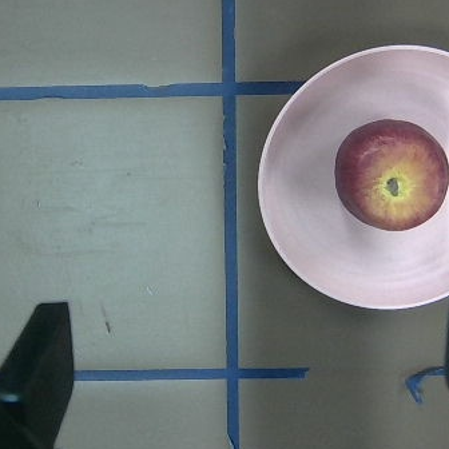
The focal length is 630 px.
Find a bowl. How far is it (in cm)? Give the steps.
Pixel: (366, 266)
Opposite edges: (395, 46), (395, 308)
Span in pixels = 308 − 46 = 262 px
True span ≈ 20.0 cm
Distance = focal length × true span / span in pixels = 630 × 20.0 / 262 = 48.1 cm
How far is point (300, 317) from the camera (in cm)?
50.9
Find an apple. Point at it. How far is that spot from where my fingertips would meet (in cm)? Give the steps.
Where the fingertips would meet: pixel (257, 316), depth ≈ 15.9 cm
Apple: pixel (390, 163), depth ≈ 40.6 cm
Forward = object depth − fingertip depth = 40.6 − 15.9 = 24.7 cm
Right of the fingertips ≈ 10.4 cm
Down from the fingertips ≈ -3.9 cm
Straight-line distance = √(forward² + right² + down²) = √(24.7² + 10.4² + (-3.9)²) = 27.1 cm
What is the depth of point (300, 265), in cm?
47.6
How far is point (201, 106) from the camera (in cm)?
47.0
